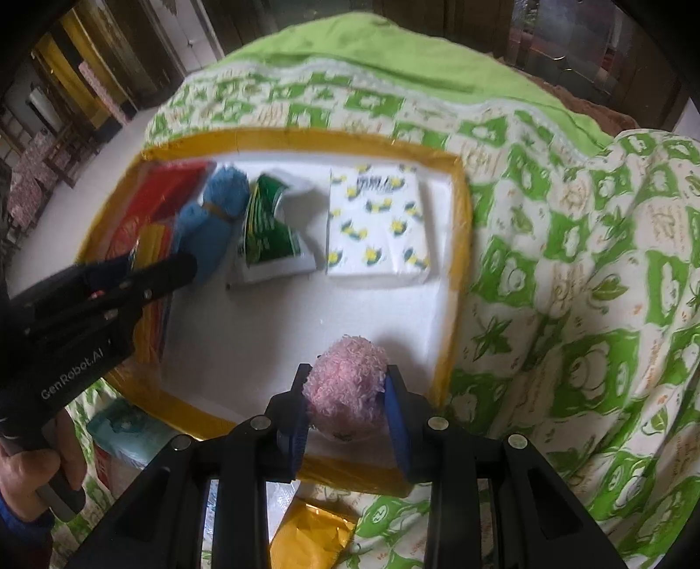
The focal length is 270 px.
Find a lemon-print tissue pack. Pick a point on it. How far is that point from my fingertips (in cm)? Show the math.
Where the fingertips would meet: at (348, 375), depth: about 12.9 cm
Lemon-print tissue pack: at (377, 245), depth: about 13.7 cm
Forward = object depth - fingertip depth = 13.7 - 12.9 = 0.8 cm
Right of the fingertips: about 1.5 cm
Down from the fingertips: about -6.5 cm
Straight-line distance = sqrt(forward^2 + right^2 + down^2) = sqrt(0.8^2 + 1.5^2 + (-6.5)^2) = 6.7 cm
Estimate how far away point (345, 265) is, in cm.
13.7
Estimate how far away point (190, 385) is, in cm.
15.2
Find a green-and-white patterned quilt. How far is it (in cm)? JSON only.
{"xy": [567, 283], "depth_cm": 12.9}
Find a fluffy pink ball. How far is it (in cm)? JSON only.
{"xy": [344, 384], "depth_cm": 9.6}
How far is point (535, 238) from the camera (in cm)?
14.0
